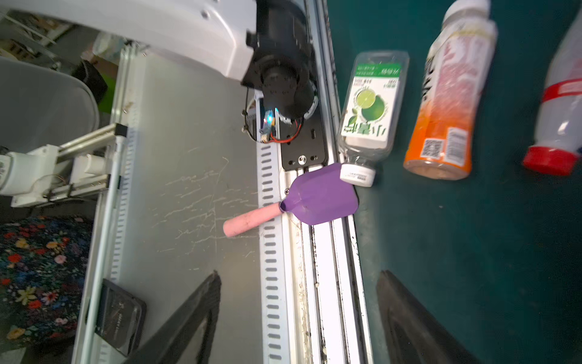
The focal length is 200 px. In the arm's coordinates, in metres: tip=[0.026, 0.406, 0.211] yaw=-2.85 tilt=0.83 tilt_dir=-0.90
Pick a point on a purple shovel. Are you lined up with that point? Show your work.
Purple shovel: pixel (321, 198)
Going straight down, the gripper lands at: (346, 252)
Error right in the image ≈ -0.023 m
Error up in the image ≈ 0.064 m
Image right, in the arm's axes = (cos(yaw), sin(yaw)) = (cos(-2.85), sin(-2.85)) = (-0.958, -0.287)
Image up, in the arm's axes = (-sin(yaw), cos(yaw)) = (0.287, -0.958)
Move = error right * image right + error up * image up = -0.023 * (-0.958, -0.287) + 0.064 * (0.287, -0.958) = (0.040, -0.055) m
New position = tip + move = (0.026, 0.406) + (0.040, -0.055) = (0.066, 0.351) m
Length of the move = sqrt(0.040^2 + (-0.055)^2) = 0.068 m
Lined up (within 0.02 m)? 0.068 >= 0.02, so no
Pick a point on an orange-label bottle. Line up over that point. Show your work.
Orange-label bottle: pixel (447, 104)
Going straight down, the gripper lands at: (346, 252)
Error right in the image ≈ 0.121 m
Error up in the image ≈ 0.140 m
Image right, in the arm's axes = (cos(yaw), sin(yaw)) = (cos(-2.85), sin(-2.85)) = (-0.958, -0.287)
Image up, in the arm's axes = (-sin(yaw), cos(yaw)) = (0.287, -0.958)
Move = error right * image right + error up * image up = 0.121 * (-0.958, -0.287) + 0.140 * (0.287, -0.958) = (-0.076, -0.169) m
New position = tip + move = (0.026, 0.406) + (-0.076, -0.169) = (-0.050, 0.237) m
Length of the move = sqrt((-0.076)^2 + (-0.169)^2) = 0.185 m
Lined up to begin with (within 0.02 m)? 0.185 >= 0.02, so no
